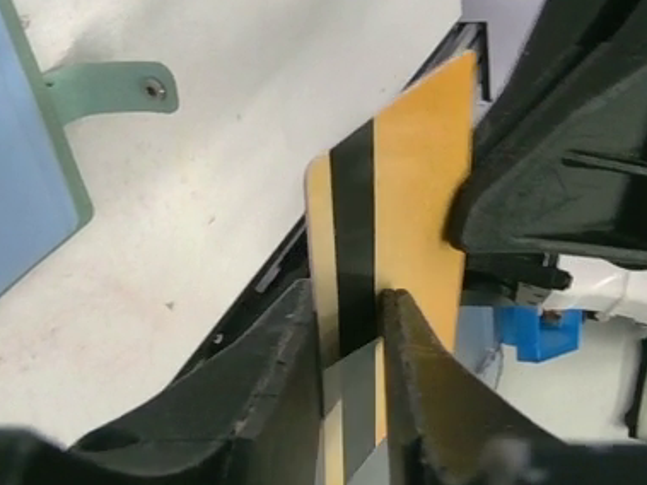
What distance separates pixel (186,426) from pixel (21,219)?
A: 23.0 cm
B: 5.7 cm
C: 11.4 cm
A
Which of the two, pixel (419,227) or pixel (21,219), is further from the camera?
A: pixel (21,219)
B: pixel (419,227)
A
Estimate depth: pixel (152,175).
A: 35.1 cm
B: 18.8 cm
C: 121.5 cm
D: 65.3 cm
A
